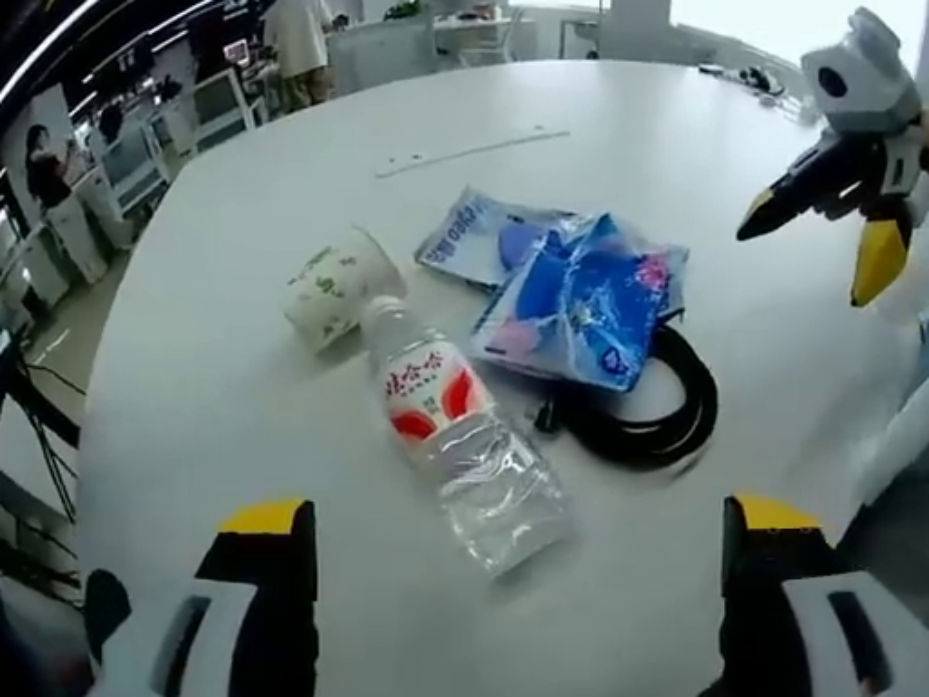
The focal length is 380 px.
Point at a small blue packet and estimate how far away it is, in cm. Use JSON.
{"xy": [598, 326], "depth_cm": 23.5}
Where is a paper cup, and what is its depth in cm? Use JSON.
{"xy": [348, 272], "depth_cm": 23.5}
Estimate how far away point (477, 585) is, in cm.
16.6
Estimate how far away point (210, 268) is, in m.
0.333
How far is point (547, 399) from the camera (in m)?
0.232
